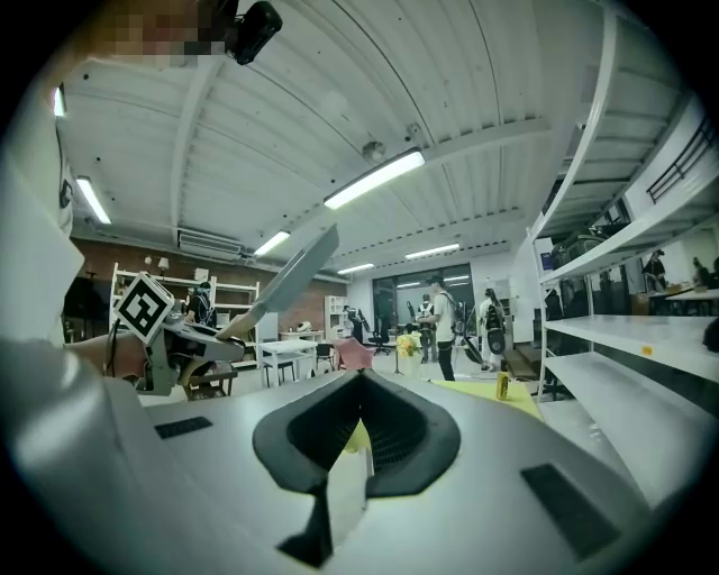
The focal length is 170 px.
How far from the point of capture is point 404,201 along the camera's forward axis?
2.45 m

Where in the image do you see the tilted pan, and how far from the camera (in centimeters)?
[293,276], 24.7 centimeters

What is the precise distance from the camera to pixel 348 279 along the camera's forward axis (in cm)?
497.9

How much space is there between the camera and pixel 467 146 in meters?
1.18

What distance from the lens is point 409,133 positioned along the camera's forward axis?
1287 millimetres

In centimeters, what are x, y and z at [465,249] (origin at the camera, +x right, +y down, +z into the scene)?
(300.1, -107.2, 434.8)

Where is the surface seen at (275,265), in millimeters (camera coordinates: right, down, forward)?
(-2308, -596, 4345)

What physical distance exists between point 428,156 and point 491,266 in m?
3.97

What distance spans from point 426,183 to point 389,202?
64.3 centimetres

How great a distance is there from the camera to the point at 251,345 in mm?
3239

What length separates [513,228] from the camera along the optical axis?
9.862 feet

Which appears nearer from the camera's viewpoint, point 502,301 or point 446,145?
point 446,145

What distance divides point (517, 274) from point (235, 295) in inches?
282.48

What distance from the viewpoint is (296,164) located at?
1.64 metres

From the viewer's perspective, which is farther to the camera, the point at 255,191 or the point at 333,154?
the point at 255,191

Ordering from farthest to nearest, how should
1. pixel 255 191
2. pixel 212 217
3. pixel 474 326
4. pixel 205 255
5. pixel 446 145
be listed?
1. pixel 474 326
2. pixel 205 255
3. pixel 212 217
4. pixel 255 191
5. pixel 446 145

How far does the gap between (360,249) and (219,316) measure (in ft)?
11.73

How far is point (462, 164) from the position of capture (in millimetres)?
1617
